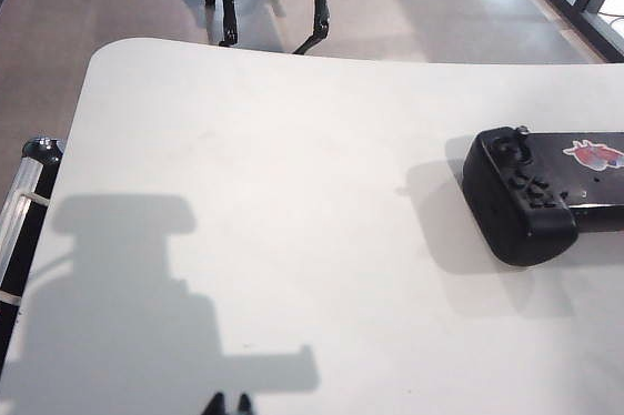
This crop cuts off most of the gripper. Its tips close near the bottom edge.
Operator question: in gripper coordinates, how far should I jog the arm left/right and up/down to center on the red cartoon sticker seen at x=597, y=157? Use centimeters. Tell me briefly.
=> The gripper should go 24.7 centimeters right and 7.0 centimeters down.
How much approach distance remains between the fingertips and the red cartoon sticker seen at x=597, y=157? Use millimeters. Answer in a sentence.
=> Measured along the approach axis, the fingertips are short of the red cartoon sticker seen at x=597, y=157 by 291 millimeters.
